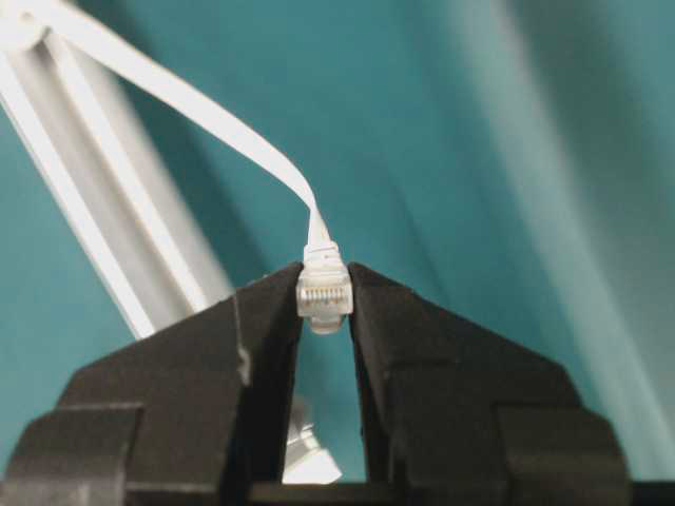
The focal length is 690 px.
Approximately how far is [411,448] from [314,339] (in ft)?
0.610

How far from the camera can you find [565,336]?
287mm

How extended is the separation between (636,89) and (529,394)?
24.9cm

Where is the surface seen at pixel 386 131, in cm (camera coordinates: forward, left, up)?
(27.4, -2.2, 5.3)

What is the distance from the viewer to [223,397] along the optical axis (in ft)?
0.257

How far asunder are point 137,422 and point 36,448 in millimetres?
10

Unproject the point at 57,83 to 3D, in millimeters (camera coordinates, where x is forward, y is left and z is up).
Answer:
(218, 88, 58)

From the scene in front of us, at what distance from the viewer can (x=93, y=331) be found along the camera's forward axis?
0.771ft

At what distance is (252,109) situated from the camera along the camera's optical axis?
0.259 metres

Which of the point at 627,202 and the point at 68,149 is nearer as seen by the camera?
the point at 68,149

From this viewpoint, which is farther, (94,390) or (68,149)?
(68,149)

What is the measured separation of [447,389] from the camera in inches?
3.21

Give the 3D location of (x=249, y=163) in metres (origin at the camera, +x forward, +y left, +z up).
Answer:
(0.256, 0.031, 0.038)

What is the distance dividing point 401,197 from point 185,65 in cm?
9.6

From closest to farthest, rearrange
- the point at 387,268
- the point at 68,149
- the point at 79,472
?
the point at 79,472 < the point at 68,149 < the point at 387,268

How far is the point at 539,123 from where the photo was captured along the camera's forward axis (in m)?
0.281

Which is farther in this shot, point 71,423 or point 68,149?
point 68,149

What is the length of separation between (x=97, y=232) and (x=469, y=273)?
0.145 m

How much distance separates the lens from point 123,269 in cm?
21.7

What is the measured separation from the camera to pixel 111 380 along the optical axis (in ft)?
0.268

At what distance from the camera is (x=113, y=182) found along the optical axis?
22.1 centimetres

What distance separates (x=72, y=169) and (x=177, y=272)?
0.151ft

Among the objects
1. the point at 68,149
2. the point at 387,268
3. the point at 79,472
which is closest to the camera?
the point at 79,472
